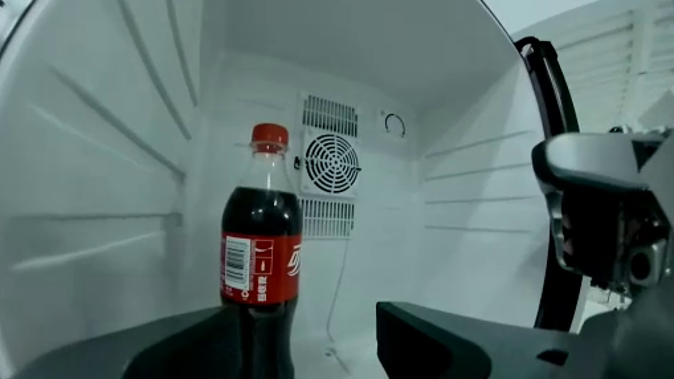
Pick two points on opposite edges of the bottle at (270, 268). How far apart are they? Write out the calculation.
Physical size ≈ 5.6 cm
Edges: (222, 267), (300, 269)
Size in the image = √((300 − 222)² + (269 − 267)²) = 78 px
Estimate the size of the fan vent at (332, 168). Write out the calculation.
Physical size ≈ 8.5 cm
Edges: (322, 136), (341, 192)
Size in the image = √((341 − 322)² + (192 − 136)²) = 59 px
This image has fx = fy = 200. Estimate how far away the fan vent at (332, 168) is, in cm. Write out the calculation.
Depth = focal length × physical size / size in the image = 200 × 8.5 / 59 = 28.8 cm
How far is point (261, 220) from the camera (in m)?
0.129
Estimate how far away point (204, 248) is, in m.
0.220
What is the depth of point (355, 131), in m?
0.298
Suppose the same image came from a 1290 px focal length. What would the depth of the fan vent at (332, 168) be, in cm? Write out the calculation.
Depth = focal length × physical size / size in the image = 1290 × 8.5 / 59 = 185.8 cm
